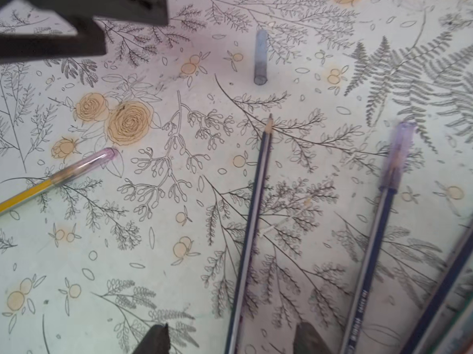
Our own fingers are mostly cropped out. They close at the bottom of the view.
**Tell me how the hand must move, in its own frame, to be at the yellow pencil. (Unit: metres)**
0.093 to the left; 0.019 up; 0.128 forward

